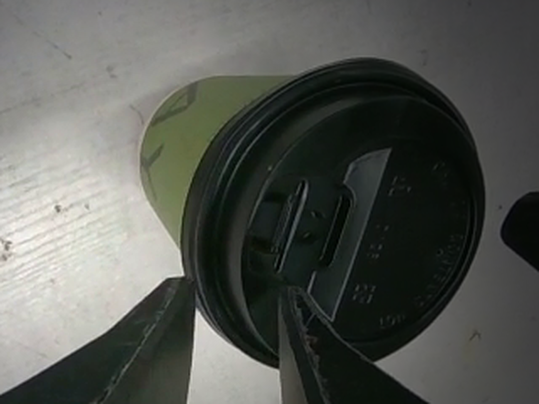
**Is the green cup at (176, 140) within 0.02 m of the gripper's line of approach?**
nope

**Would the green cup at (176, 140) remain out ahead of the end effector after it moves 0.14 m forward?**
nope

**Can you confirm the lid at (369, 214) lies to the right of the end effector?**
yep

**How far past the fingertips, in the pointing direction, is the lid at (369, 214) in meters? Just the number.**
0.030

